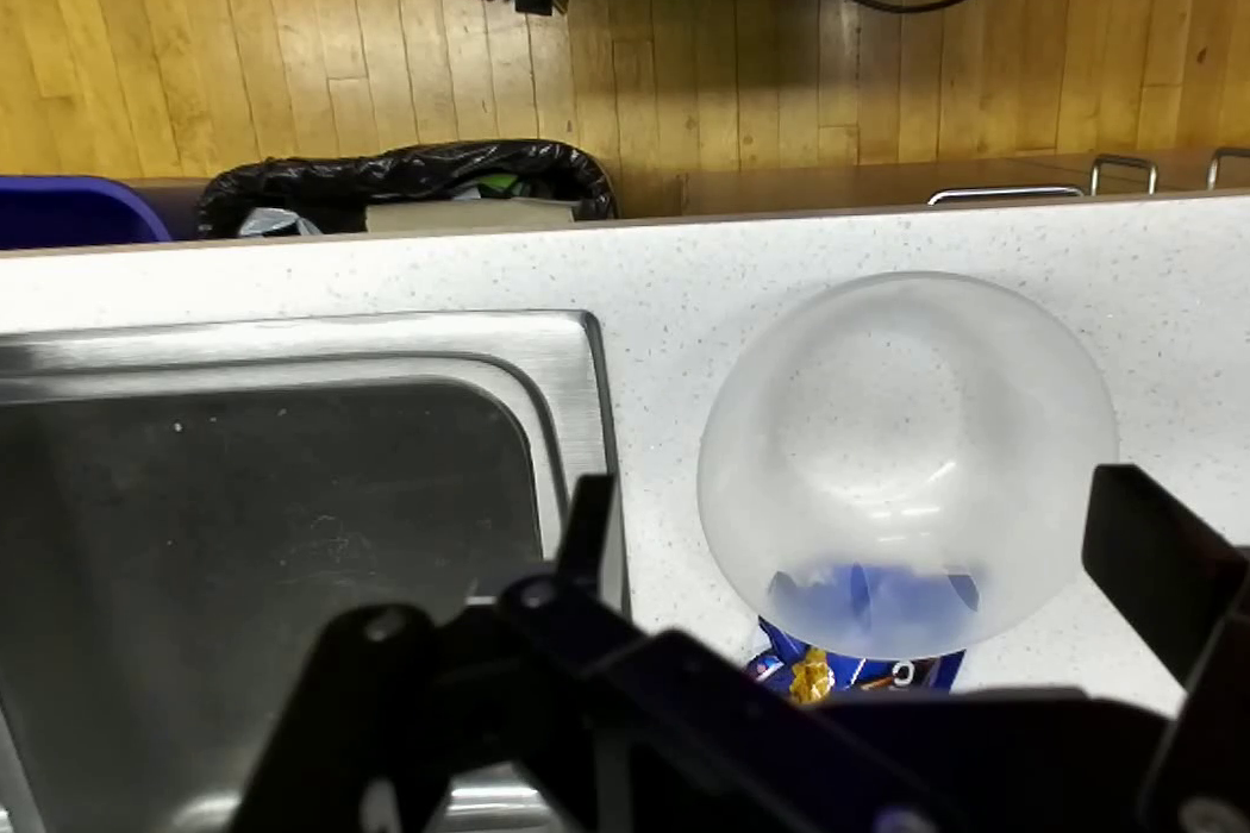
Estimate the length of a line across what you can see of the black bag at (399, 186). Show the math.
True size ≈ 37.0 cm
Edge pixels: (201, 197), (606, 176)
Apparent size = √((606 - 201)² + (197 - 176)²) = 406 px
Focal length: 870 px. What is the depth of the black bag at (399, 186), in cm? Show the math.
Distance = focal length · true size / apparent size = 870 · 37.0 / 406 = 79.3 cm
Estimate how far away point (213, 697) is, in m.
0.620
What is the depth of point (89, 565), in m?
0.563
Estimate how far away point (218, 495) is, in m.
0.558
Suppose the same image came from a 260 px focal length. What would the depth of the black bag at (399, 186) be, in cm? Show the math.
Distance = focal length · true size / apparent size = 260 · 37.0 / 406 = 23.7 cm
